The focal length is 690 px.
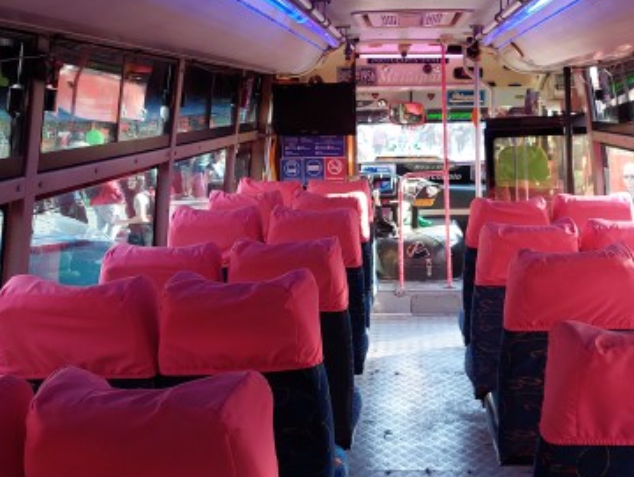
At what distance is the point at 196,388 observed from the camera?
1517 mm

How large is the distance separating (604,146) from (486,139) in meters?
1.30

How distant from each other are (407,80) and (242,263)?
272 inches

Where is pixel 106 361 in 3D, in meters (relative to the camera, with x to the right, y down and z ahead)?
(-0.69, 0.40, 2.45)

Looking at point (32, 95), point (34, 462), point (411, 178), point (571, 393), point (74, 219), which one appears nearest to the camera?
point (34, 462)

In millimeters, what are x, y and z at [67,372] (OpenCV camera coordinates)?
(-555, 298, 1676)

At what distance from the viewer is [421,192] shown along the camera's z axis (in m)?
10.1

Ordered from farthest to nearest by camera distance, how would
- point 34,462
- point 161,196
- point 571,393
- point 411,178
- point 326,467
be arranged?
point 411,178 → point 161,196 → point 326,467 → point 571,393 → point 34,462

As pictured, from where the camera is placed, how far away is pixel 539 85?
30.3ft

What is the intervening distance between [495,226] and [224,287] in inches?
73.8

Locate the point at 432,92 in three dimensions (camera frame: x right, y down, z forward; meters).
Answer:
(1.72, -2.18, 10.03)

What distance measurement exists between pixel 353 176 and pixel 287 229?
4.99 meters

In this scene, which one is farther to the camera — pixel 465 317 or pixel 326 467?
pixel 465 317

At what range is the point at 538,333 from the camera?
292 cm

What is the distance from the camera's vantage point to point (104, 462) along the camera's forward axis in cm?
145

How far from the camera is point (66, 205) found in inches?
184

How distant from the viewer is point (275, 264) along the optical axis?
3160 millimetres

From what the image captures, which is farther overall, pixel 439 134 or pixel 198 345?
pixel 439 134

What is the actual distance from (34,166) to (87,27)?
2.65 ft

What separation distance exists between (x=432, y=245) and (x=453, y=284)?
6.78 feet

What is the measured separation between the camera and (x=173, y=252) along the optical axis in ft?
10.8

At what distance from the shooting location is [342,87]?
29.2 ft

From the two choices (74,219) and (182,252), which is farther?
(74,219)
